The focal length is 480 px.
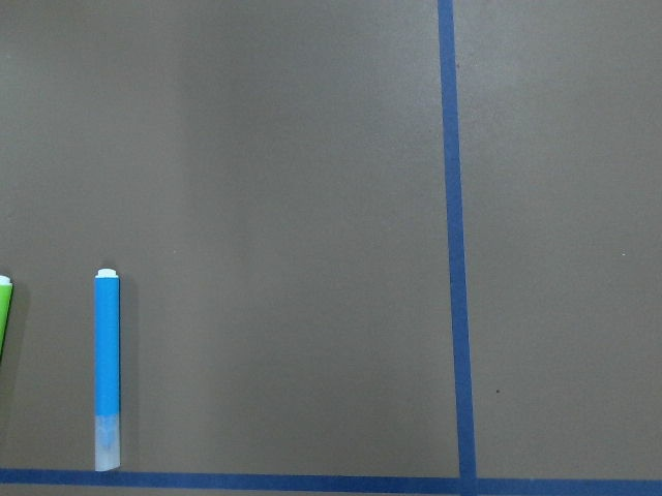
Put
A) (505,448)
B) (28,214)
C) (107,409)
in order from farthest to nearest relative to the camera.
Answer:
(28,214), (107,409), (505,448)

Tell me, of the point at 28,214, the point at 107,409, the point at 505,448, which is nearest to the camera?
the point at 505,448

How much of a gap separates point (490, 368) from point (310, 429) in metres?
0.122

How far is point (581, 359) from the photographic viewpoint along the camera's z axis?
294 millimetres

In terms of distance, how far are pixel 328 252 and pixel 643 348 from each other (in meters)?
0.204

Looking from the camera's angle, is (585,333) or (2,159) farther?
(2,159)

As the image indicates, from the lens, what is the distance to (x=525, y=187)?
310 millimetres

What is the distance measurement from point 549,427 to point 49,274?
0.357m

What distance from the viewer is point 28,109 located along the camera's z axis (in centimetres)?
36.7

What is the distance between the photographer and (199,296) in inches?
13.06

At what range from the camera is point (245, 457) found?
31.5 cm

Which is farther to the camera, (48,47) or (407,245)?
(48,47)

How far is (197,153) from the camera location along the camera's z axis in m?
0.344

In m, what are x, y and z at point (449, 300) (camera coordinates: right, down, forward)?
(0.076, 0.035, 0.309)

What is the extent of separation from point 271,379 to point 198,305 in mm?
72

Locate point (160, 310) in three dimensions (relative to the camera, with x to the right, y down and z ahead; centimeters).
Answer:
(-11.9, 4.5, 33.4)

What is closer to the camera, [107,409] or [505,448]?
[505,448]

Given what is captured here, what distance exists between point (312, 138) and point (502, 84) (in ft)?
0.434

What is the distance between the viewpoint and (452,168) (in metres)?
0.318

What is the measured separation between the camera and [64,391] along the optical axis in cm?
33.7

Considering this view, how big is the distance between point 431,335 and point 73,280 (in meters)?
0.256

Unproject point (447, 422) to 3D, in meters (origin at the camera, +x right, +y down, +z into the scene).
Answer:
(0.073, 0.111, 0.300)

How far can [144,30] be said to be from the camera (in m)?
0.361
